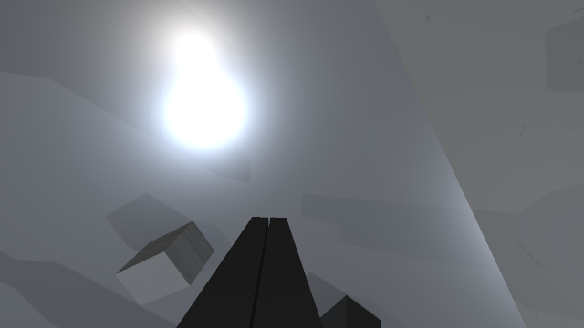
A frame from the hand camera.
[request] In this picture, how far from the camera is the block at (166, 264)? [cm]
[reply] 16.1
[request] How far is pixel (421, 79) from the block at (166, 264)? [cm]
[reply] 15.9
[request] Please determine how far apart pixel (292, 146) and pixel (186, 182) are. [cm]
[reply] 6.9
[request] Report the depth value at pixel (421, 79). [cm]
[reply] 13.7
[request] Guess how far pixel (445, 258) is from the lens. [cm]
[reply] 16.4
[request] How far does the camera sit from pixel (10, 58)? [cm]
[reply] 17.2
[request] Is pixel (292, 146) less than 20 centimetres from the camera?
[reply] Yep
